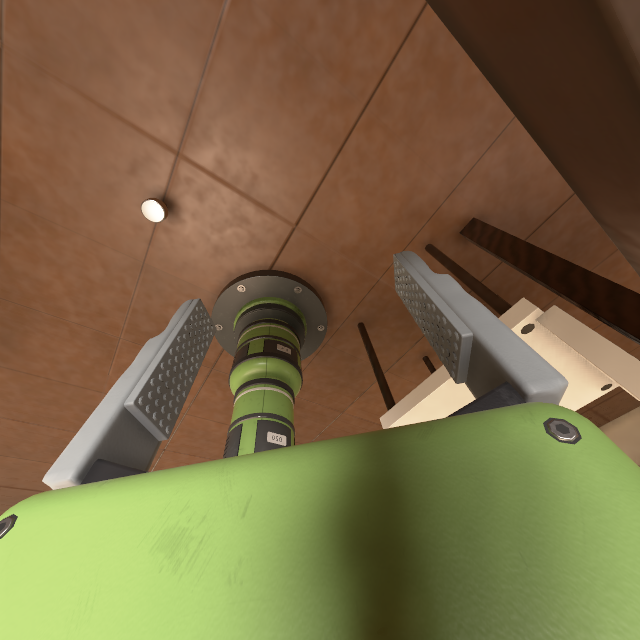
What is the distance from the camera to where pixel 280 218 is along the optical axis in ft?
2.613

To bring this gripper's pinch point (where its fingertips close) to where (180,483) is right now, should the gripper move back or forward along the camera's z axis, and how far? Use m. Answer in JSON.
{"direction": "back", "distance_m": 0.099}

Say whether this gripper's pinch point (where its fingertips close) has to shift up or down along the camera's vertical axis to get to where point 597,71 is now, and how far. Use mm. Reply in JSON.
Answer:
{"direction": "up", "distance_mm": 48}

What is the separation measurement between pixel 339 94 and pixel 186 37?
0.347 meters

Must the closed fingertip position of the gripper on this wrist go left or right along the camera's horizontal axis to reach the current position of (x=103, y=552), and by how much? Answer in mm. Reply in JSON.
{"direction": "left", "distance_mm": 21}

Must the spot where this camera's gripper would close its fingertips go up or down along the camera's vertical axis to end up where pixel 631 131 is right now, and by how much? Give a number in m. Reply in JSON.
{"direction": "up", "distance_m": 0.039}

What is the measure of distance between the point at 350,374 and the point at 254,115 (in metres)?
1.001

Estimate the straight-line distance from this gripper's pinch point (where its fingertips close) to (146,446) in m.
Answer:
0.093

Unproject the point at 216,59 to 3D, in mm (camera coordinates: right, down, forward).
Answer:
(-231, -580, 587)

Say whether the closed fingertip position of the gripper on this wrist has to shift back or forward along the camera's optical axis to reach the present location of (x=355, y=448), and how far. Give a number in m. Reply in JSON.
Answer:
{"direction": "back", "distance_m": 0.101}

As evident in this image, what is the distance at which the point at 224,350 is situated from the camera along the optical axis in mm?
1072

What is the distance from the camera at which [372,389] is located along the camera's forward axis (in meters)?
1.309

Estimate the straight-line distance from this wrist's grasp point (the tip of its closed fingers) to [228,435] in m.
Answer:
0.548

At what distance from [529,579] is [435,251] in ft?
2.959

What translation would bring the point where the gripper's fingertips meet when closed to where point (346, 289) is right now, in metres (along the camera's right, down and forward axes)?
(0.108, -0.097, 0.817)

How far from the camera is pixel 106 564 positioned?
3.8cm

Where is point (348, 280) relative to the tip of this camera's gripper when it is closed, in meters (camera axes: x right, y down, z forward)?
(0.113, -0.127, 0.797)

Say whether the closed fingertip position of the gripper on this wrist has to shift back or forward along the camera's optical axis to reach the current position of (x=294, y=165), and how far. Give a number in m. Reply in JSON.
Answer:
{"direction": "forward", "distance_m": 0.575}

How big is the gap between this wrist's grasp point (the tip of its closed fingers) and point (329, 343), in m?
0.968

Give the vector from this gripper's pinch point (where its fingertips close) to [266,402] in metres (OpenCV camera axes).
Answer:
(-0.113, 0.206, 0.469)
